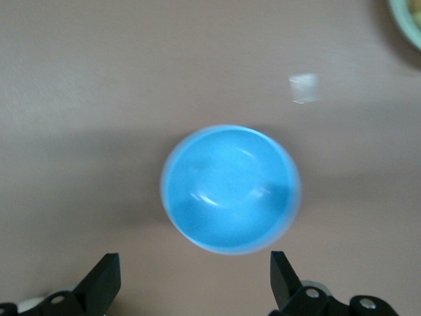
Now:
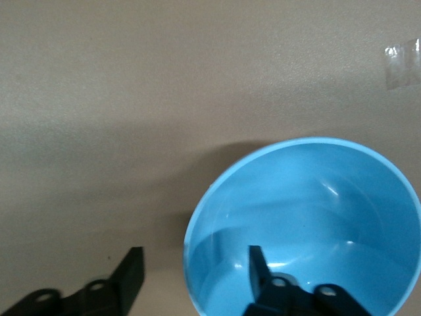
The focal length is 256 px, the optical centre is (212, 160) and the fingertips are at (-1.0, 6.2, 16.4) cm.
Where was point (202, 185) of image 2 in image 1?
[173, 154]
